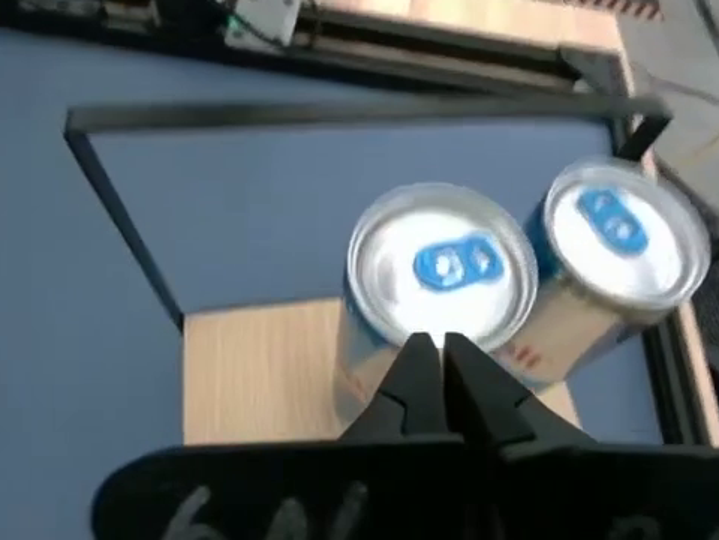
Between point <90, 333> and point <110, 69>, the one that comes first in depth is point <90, 333>.
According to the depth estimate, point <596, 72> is 42.5cm from the camera.
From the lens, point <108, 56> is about 40.7cm away.
